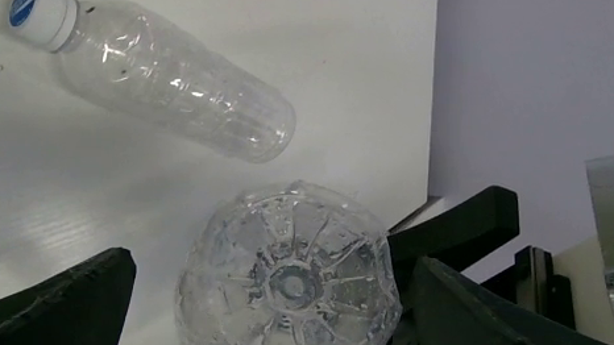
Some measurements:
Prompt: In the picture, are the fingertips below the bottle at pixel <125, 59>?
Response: yes

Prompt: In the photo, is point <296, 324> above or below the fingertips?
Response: below

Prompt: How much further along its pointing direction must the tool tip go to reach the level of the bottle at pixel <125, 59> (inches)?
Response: 8

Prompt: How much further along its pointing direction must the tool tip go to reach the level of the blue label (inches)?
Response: 6

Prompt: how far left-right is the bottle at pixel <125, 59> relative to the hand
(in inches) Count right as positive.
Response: -4

